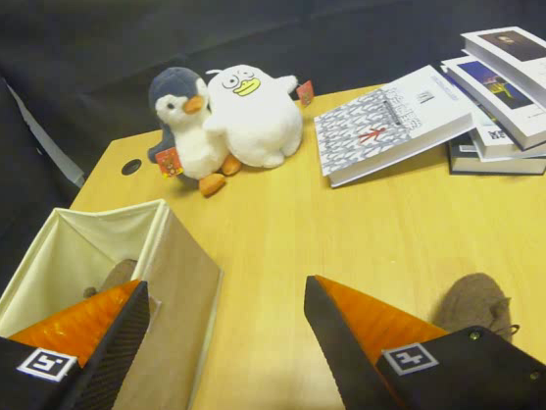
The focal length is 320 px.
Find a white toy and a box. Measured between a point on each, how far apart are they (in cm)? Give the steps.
White toy: at (258, 119), depth: about 50.5 cm
Box: at (83, 241), depth: about 40.7 cm
Gap across the image: about 32.4 cm
Depth gap = 50.5 - 40.7 = 9.8 cm
Straight-line distance = sqrt(gap across the image^2 + depth gap^2) = sqrt(32.4^2 + 9.8^2) = 33.8 cm
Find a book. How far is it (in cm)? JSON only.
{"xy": [415, 114], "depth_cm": 41.0}
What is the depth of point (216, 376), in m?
0.290
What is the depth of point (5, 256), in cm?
74.8
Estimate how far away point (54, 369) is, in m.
0.061
